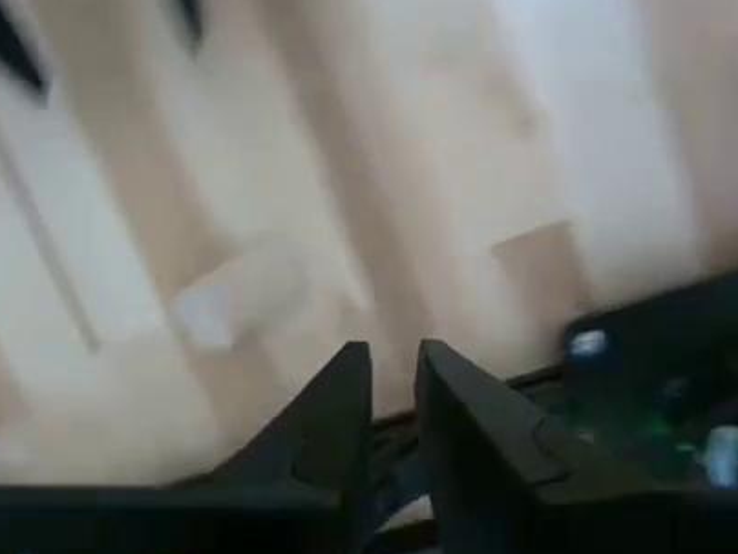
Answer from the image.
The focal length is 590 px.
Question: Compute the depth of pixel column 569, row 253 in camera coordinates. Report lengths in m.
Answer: approximately 0.247 m

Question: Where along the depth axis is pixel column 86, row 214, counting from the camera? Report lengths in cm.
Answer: approximately 26.1 cm

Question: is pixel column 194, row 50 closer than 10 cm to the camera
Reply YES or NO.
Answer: NO

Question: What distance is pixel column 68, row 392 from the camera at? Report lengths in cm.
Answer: approximately 28.5 cm

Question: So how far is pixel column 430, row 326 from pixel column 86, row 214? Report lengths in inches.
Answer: approximately 6.3 in

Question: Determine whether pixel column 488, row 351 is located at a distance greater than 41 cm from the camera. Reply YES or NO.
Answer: NO

